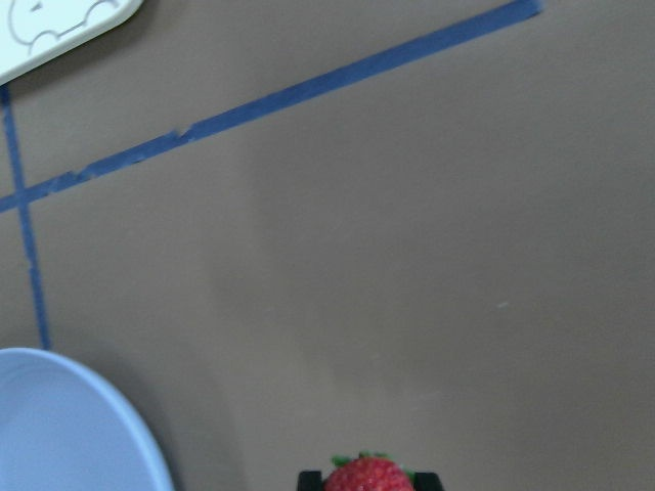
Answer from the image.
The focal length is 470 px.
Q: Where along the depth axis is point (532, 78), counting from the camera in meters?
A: 0.206
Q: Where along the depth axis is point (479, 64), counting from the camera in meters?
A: 0.214
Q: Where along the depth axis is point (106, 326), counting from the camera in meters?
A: 0.281
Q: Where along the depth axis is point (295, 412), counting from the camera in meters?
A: 0.239
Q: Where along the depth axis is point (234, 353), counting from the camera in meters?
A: 0.252
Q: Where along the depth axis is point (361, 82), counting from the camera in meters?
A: 0.232
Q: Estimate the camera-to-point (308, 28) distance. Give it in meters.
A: 0.242
